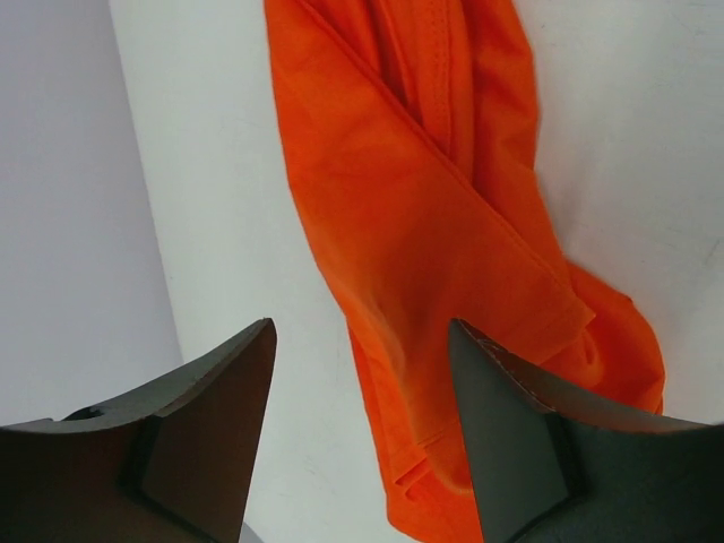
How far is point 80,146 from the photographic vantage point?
0.379 m

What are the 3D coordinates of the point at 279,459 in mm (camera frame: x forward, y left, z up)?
(479, 92, -196)

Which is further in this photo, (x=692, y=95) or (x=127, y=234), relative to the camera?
(x=127, y=234)

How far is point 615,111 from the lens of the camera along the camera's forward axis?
6.33 inches

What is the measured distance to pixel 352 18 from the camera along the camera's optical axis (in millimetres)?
191

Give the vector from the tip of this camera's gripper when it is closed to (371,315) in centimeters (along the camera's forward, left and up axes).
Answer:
(5.3, -0.5, 0.1)

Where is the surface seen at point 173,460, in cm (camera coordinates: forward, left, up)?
(7.3, 3.2, -3.0)

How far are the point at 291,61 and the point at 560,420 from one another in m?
0.197

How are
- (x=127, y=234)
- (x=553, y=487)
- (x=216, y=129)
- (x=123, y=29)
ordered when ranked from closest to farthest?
(x=553, y=487) < (x=216, y=129) < (x=123, y=29) < (x=127, y=234)

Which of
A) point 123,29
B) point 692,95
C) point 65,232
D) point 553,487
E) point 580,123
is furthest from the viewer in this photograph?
point 65,232

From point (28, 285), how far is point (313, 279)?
27.0cm

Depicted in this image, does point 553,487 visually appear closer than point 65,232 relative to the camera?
Yes

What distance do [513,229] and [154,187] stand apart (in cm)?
36.3

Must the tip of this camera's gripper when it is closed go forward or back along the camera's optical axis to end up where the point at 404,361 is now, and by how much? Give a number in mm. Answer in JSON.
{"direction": "forward", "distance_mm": 44}

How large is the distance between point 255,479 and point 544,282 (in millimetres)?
504

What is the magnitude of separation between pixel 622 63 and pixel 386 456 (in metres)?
0.273

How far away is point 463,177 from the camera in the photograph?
0.178 meters

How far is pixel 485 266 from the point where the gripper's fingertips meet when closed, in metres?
0.064

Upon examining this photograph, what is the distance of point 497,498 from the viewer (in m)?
0.097

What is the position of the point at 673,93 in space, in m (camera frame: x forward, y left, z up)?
(0.148, -0.105, 0.063)

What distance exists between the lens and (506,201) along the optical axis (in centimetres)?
17.7

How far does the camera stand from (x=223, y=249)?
1.249 feet

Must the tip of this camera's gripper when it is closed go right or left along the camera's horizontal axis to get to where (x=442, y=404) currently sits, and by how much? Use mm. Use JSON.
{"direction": "right", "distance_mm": 36}

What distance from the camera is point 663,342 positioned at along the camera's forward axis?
0.180 m

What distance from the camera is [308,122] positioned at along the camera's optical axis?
214 millimetres

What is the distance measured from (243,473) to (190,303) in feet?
1.276
